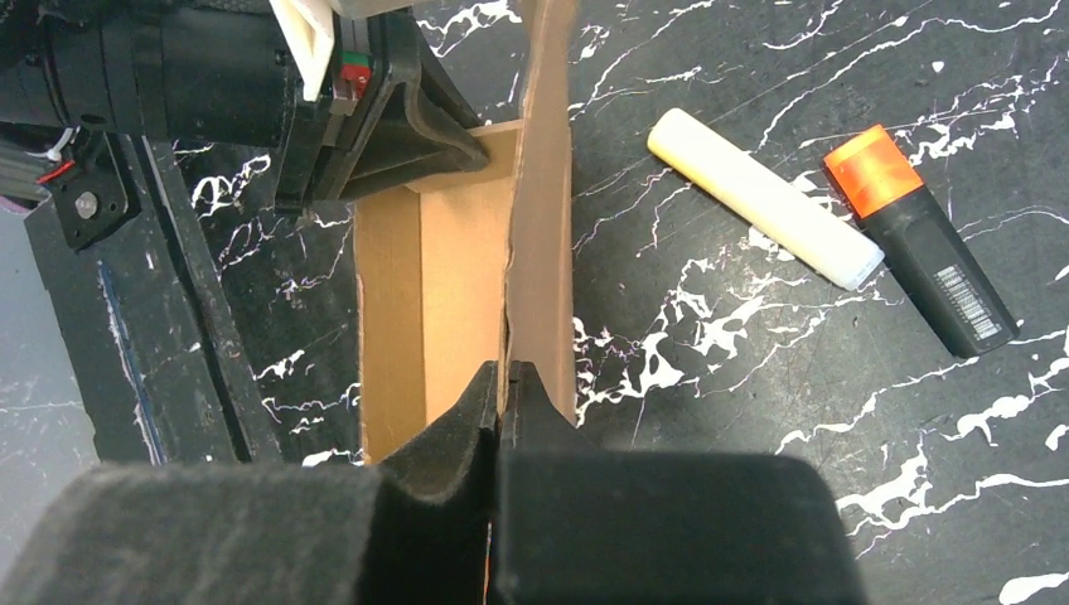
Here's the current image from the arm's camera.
- If I flick the orange-capped black marker seen at [937, 271] sideways toward whichever left-or-right border of the image is closest, does it go left or right?
- right
- For someone standing in front of the camera and facing it, is the orange-capped black marker seen at [937, 271] to their left or right?
- left
